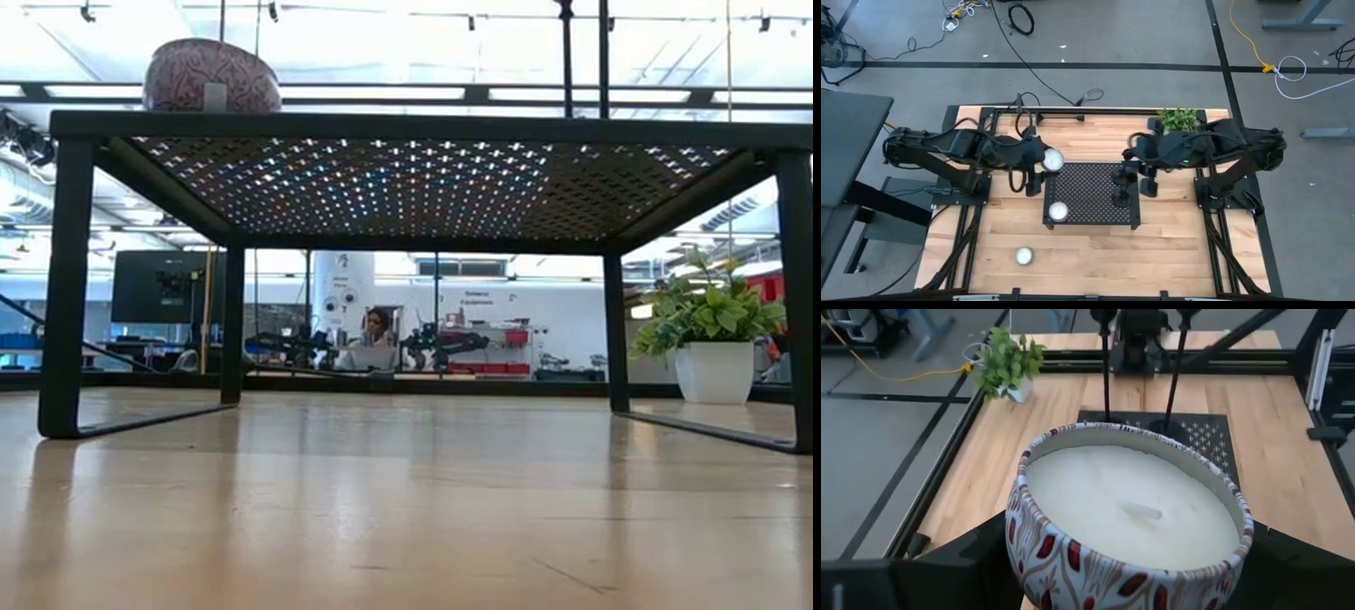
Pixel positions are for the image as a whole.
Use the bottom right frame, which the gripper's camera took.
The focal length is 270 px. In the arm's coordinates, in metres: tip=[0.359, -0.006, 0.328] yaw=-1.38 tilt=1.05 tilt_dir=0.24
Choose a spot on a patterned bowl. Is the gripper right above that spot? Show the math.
Patterned bowl: pixel (1130, 519)
Spot straight below the gripper: (1115, 509)
Offset right in the image ≈ 0.004 m
Offset up in the image ≈ -0.017 m
Image right, in the arm's axes = (cos(yaw), sin(yaw)) = (cos(-1.38), sin(-1.38)) = (0.190, -0.982)
Image up, in the arm's axes = (-sin(yaw), cos(yaw)) = (0.982, 0.190)
Move = offset right × image right + offset up × image up = 0.004 × (0.190, -0.982) + (-0.017) × (0.982, 0.190) = (-0.016, -0.007) m
Target = tip + move = (0.359, -0.006) + (-0.016, -0.007) = (0.343, -0.013) m
Length of the move = √((-0.016)² + (-0.007)²) = 0.017 m
Lined up (within 0.02 m)? 0.017 < 0.02, so yes
